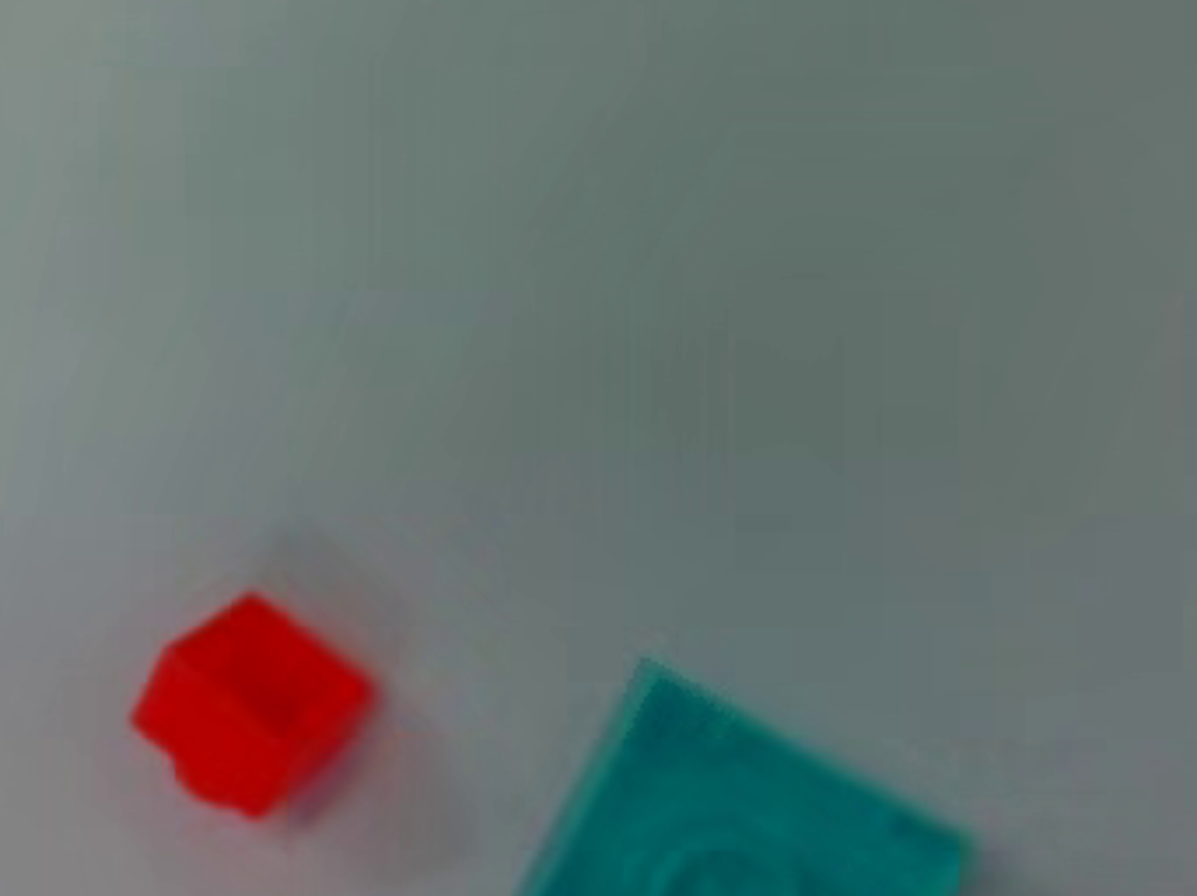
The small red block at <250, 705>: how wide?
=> 1.8 centimeters
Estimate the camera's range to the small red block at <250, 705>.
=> 19.4 centimeters
